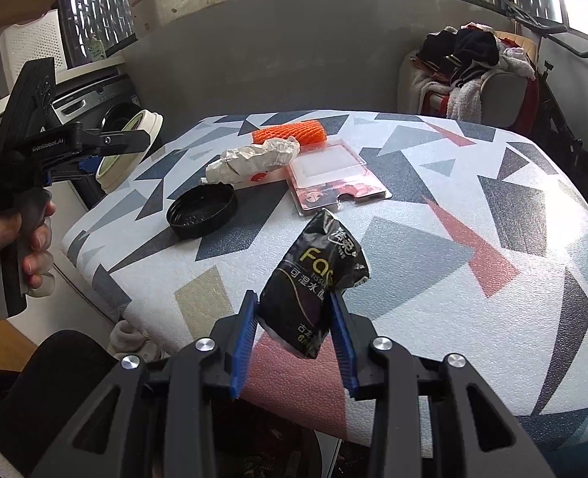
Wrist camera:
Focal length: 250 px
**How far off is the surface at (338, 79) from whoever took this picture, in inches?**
about 41.4 in

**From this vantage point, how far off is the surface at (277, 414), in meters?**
about 0.144 m

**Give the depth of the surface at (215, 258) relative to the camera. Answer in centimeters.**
about 24.8 cm

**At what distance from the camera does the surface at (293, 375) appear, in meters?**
about 0.151 m

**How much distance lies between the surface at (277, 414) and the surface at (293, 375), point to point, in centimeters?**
about 3.4 cm

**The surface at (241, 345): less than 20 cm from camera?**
yes

